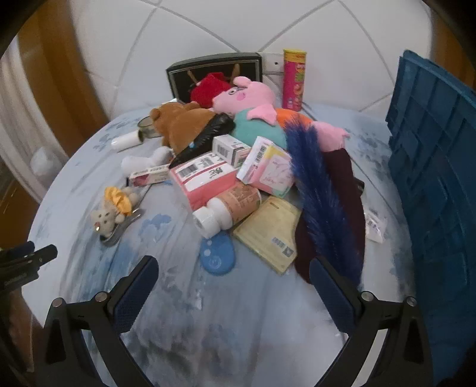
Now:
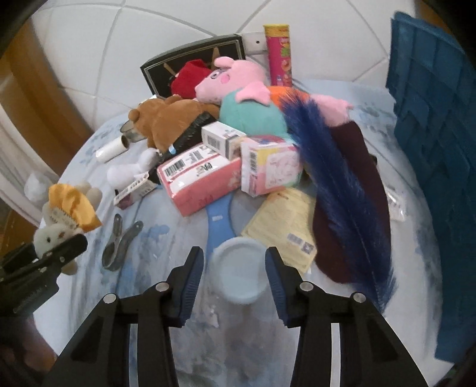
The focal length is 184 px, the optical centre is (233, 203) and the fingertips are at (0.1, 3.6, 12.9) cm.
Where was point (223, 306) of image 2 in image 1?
[209, 291]
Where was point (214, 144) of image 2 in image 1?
[223, 152]
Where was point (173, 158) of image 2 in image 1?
[187, 162]
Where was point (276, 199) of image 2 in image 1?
[268, 207]
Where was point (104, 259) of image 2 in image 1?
[102, 235]
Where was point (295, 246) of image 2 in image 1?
[278, 248]
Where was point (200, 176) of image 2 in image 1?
[208, 180]
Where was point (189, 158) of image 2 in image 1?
[201, 163]
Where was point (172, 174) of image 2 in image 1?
[186, 176]
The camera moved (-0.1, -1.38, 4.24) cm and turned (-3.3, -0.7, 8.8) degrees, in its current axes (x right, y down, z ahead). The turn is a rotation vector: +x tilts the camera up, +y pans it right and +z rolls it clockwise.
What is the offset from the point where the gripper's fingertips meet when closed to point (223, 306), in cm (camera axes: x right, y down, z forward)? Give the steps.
Same point in image 1: (209, 291)
Lens distortion: too large to triangulate
Estimated depth ≈ 20.7 cm
Right of the camera ≈ -1.3 cm
Down from the camera ≈ 13.1 cm
From the fingertips = (right, down, depth) − fingertips = (-1.3, 13.1, 20.7) − (0.1, 3.6, 12.9) = (-1.4, 9.5, 7.8) cm
Between the fingers? no
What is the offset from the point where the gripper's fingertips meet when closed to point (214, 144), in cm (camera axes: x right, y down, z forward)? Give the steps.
Same point in image 1: (223, 152)
Lens distortion: small
With the camera's turn undone = (223, 152) rotated by (3.3, 0.7, -8.8) degrees = (216, 142)
Parallax in x = 216 − 214 = 2 px, too small to triangulate
Estimated depth ≈ 24.4 cm
Right of the camera ≈ -2.6 cm
Down from the camera ≈ -8.1 cm
From the fingertips = (right, down, depth) − fingertips = (-2.6, -8.1, 24.4) − (0.1, 3.6, 12.9) = (-2.7, -11.7, 11.5) cm
Between the fingers? no
